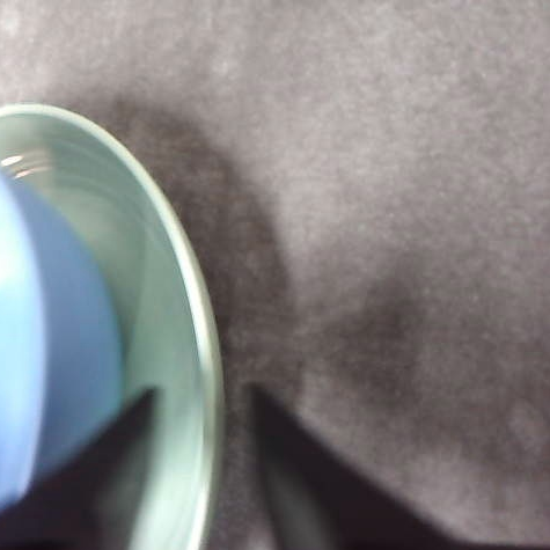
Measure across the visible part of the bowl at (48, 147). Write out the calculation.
Physical size: about 14.4 cm
Edge pixels: (35, 105), (210, 517)
Size in the image = sqrt((210 - 35)^2 + (517 - 105)^2) = 448 px
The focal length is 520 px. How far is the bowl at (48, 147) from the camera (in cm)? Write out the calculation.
Depth = focal length * physical size / size in the image = 520 * 14.4 / 448 = 16.7 cm
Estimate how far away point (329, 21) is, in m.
0.15
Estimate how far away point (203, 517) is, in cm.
13.3
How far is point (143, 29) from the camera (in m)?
0.19
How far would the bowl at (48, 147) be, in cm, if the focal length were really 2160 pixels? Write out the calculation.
Depth = focal length * physical size / size in the image = 2160 * 14.4 / 448 = 69.4 cm
